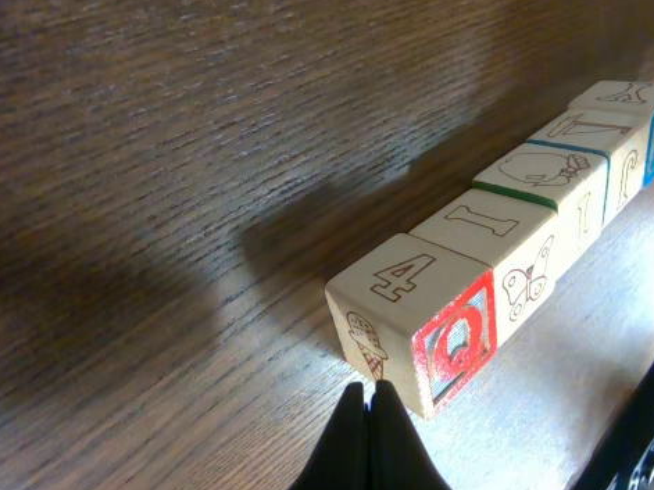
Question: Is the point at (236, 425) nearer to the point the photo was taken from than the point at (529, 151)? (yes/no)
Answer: yes

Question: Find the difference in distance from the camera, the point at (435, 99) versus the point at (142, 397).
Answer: 0.9in

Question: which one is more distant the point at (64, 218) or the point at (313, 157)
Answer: the point at (313, 157)

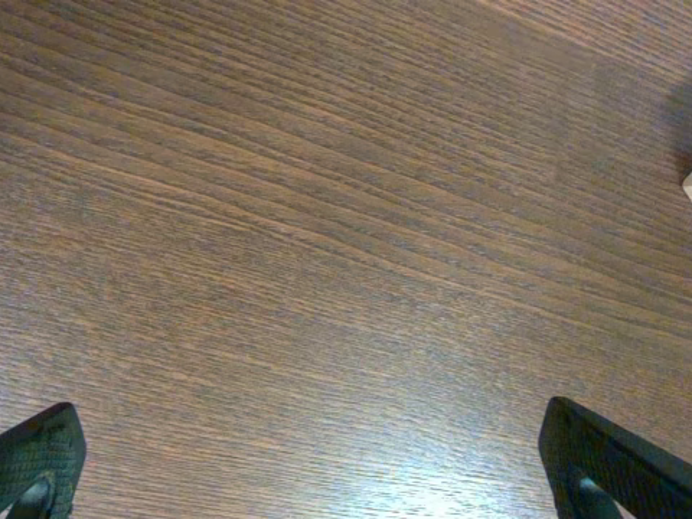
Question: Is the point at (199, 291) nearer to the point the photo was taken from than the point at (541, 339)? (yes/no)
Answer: yes

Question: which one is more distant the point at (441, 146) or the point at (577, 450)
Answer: the point at (441, 146)

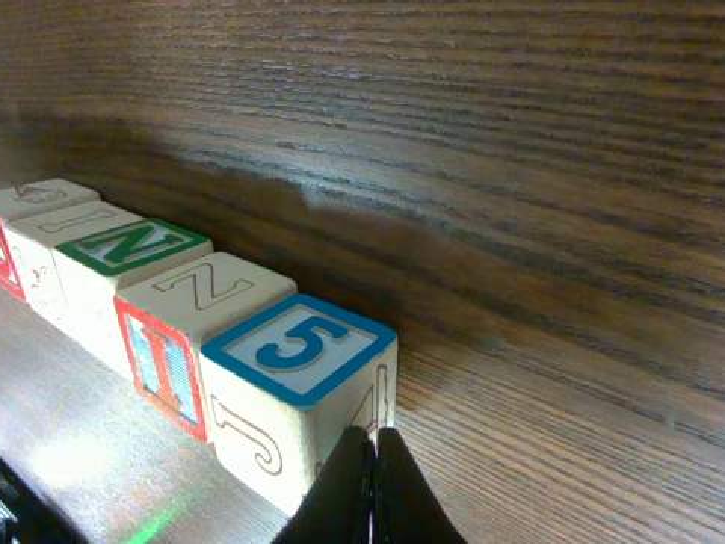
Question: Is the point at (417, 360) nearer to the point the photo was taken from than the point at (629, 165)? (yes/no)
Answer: no

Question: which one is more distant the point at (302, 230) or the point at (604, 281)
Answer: the point at (302, 230)

